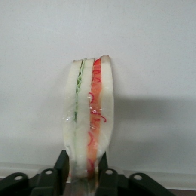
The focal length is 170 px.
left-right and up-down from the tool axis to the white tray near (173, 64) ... right by 107 mm; up by 95 mm
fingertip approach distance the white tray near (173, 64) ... 58 mm
